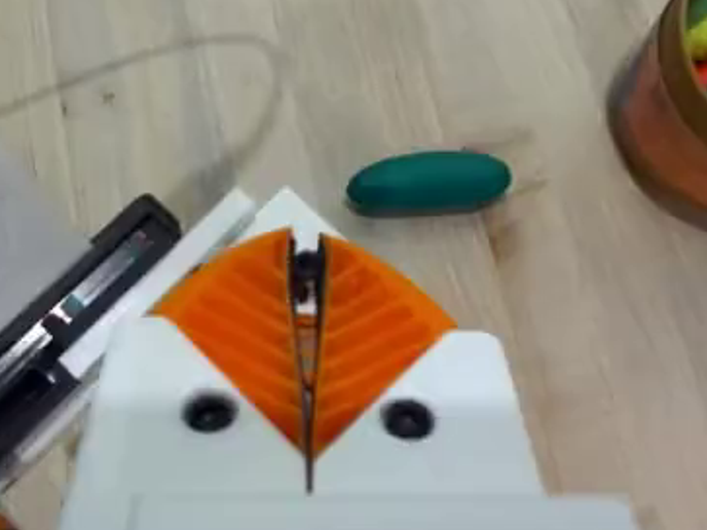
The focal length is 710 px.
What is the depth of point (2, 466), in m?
0.22
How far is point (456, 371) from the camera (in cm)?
12.8
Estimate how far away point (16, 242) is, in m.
0.19
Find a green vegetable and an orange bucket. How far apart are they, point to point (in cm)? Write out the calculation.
Green vegetable: pixel (427, 182), depth ~ 39.4 cm
Orange bucket: pixel (674, 135), depth ~ 37.0 cm
Difference in the image plane ~ 12.6 cm
Depth difference = 39.4 - 37.0 = 2.4 cm
Distance = sqrt(difference in the image plane**2 + depth difference**2) = sqrt(12.6**2 + 2.4**2) = 12.8 cm
